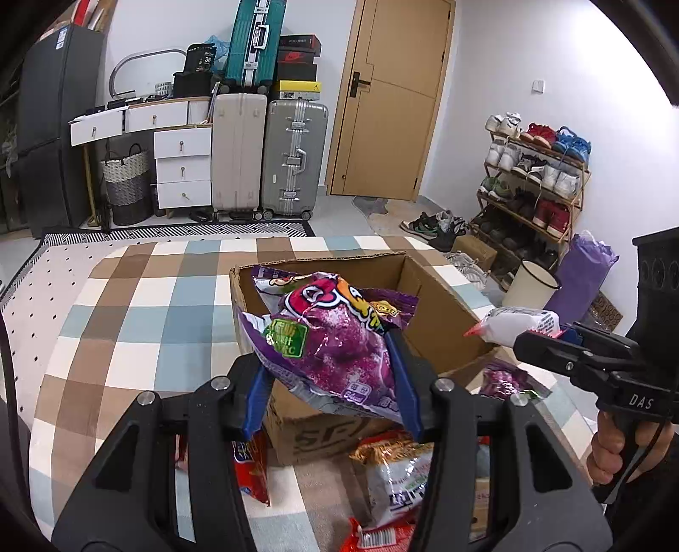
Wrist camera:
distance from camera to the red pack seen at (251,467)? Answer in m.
0.146
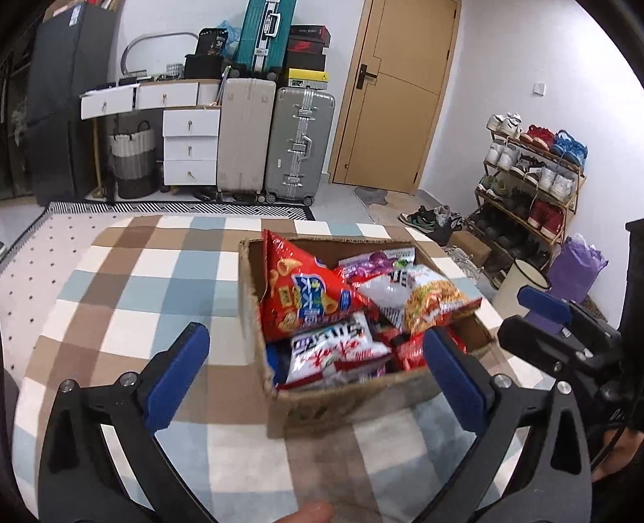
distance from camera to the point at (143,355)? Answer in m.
0.208
